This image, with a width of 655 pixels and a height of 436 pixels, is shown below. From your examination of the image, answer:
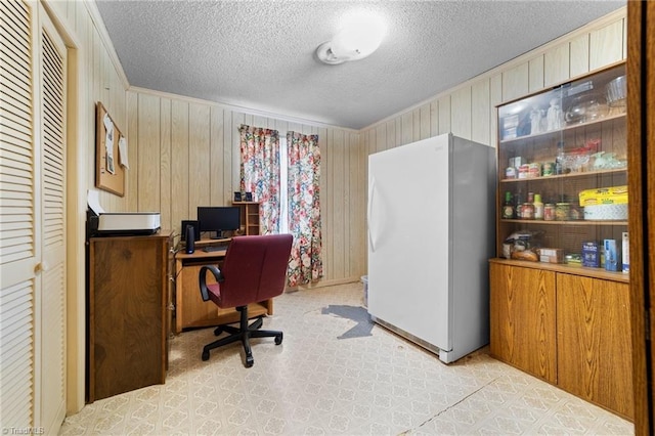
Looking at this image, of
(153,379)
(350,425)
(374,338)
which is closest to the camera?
(350,425)

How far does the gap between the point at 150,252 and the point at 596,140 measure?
298cm

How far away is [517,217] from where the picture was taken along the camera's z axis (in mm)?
2125

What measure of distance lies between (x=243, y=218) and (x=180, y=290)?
3.73ft

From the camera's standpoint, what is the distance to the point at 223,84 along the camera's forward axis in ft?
9.27

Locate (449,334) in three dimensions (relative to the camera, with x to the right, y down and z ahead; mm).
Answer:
(887, 843, 1973)

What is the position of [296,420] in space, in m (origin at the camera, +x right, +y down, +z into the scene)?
(-0.17, 1.08, 1.45)

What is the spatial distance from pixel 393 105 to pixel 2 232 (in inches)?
136

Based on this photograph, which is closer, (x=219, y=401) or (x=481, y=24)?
(x=219, y=401)

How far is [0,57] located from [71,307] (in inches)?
47.1

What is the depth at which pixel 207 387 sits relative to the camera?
1714mm

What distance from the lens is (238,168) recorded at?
11.3 ft

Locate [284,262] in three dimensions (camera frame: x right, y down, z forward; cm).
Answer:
(-35, 35, 217)

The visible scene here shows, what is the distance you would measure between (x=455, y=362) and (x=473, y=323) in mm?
332

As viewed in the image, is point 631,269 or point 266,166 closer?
point 631,269

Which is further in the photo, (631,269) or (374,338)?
(374,338)

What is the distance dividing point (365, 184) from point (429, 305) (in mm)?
2595

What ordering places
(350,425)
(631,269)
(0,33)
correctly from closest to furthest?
(631,269) → (0,33) → (350,425)

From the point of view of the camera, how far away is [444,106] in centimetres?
302

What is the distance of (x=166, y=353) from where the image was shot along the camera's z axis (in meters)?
1.79

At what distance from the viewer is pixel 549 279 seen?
178 cm

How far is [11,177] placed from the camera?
982 mm

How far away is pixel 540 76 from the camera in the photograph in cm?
224
